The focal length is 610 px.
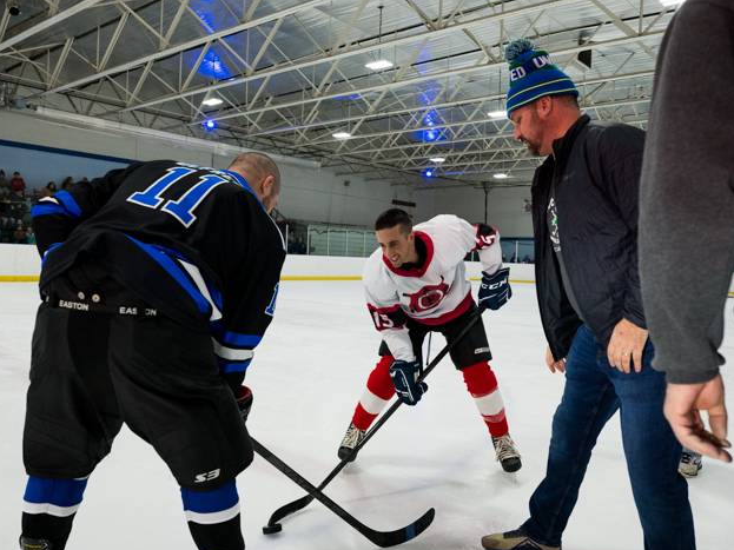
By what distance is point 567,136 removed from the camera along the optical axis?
1.35 m

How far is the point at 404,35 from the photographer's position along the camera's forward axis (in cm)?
814

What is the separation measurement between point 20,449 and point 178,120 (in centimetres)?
1439

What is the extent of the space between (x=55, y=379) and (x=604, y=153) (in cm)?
117

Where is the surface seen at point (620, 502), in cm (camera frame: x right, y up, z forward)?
(83, -74, 200)

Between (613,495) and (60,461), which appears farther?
(613,495)

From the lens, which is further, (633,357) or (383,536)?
(383,536)

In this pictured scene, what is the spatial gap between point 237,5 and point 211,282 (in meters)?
8.38

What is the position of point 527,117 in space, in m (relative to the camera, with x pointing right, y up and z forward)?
(0.37, 0.37, 1.42)

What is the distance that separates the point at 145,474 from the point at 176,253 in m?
1.27

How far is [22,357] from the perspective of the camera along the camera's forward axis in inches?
155

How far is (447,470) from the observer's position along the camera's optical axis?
7.56 ft

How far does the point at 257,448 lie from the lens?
59.4 inches

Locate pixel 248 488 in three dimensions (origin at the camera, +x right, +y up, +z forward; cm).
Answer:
(-40, -71, 204)

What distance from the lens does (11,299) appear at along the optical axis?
6.97 metres

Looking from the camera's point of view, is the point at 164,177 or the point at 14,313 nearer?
the point at 164,177

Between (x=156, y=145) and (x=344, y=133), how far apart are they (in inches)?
227

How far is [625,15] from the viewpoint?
8588 mm

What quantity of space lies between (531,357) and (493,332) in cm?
122

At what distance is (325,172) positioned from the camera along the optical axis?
69.5 feet

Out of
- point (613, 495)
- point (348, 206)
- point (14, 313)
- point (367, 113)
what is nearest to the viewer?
point (613, 495)

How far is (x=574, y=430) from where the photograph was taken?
152 cm

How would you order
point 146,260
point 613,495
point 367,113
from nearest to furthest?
point 146,260
point 613,495
point 367,113
